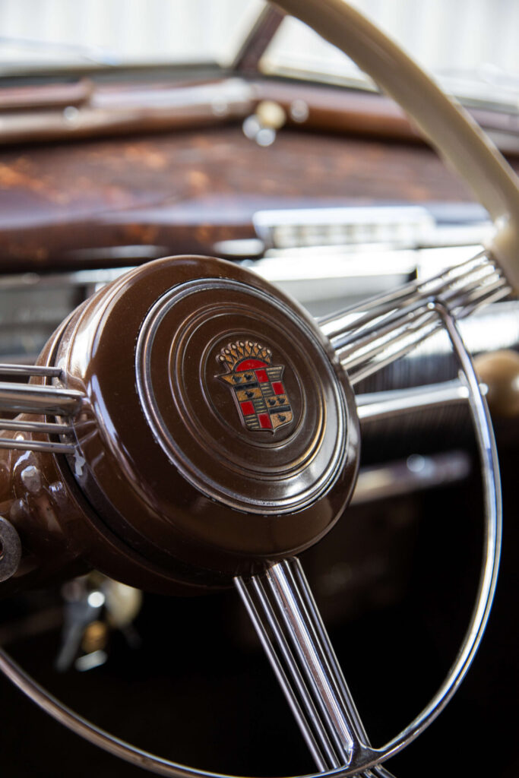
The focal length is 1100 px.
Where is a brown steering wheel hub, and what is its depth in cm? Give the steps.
Location: (208, 418)
Edges: (131, 273), (283, 555)
Size in the image = sqrt((283 - 131)**2 + (555 - 273)**2) = 320 px
True size ~ 12.7 cm
Distance = focal length * true size / size in the image = 1100 * 12.7 / 320 = 43.7 cm
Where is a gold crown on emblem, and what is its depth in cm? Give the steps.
Location: (242, 353)
Edges: (216, 357), (270, 350)
Size in the image = sqrt((270 - 216)**2 + (357 - 350)**2) = 54 px
True size ~ 2.2 cm
Distance = focal length * true size / size in the image = 1100 * 2.2 / 54 = 44.8 cm
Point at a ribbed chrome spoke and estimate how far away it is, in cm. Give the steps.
Location: (305, 662)
Edges: (266, 570), (365, 776)
Size in the image = sqrt((365 - 266)**2 + (776 - 570)**2) = 229 px
True size ~ 9.2 cm
Distance = focal length * true size / size in the image = 1100 * 9.2 / 229 = 44.2 cm
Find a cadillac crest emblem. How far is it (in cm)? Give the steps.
Location: (256, 386)
Edges: (235, 343), (277, 428)
Size in the image = sqrt((277 - 235)**2 + (428 - 343)**2) = 95 px
True size ~ 3.9 cm
Distance = focal length * true size / size in the image = 1100 * 3.9 / 95 = 45.2 cm
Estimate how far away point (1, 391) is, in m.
0.39
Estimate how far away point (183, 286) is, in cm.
46.0
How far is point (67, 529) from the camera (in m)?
0.42
